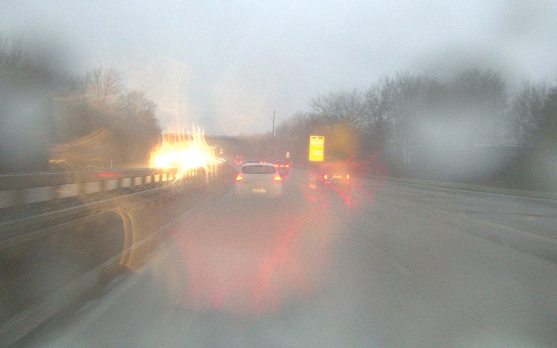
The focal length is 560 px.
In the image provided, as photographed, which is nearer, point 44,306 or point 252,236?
point 44,306

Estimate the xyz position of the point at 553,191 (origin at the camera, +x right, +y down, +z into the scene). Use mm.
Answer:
(15420, 965, 31220)

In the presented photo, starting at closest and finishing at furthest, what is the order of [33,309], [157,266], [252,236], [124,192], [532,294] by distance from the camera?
[33,309] → [532,294] → [157,266] → [124,192] → [252,236]

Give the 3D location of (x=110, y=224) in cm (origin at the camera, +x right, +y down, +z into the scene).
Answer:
(-358, 103, 1196)

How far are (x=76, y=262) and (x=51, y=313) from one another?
90.3 inches

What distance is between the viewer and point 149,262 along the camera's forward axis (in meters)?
8.67

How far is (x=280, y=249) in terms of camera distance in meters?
18.5

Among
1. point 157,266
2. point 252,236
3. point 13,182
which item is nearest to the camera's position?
point 13,182

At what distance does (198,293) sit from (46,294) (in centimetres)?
165

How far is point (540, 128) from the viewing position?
37.2 m

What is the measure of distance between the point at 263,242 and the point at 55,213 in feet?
35.8

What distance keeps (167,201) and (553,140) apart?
28.3m

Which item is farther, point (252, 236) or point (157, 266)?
point (252, 236)

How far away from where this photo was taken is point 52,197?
9.23 metres

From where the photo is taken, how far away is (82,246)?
9.20 meters

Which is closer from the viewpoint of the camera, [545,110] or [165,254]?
[165,254]

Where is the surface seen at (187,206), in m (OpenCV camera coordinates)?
(-2.87, 0.98, 17.78)

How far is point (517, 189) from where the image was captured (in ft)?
110

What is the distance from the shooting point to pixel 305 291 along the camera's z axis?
22.6 feet

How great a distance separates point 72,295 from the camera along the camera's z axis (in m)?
6.22

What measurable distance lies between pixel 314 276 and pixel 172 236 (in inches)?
185

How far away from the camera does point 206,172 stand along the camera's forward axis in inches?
1309

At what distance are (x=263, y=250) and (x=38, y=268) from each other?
38.1 feet
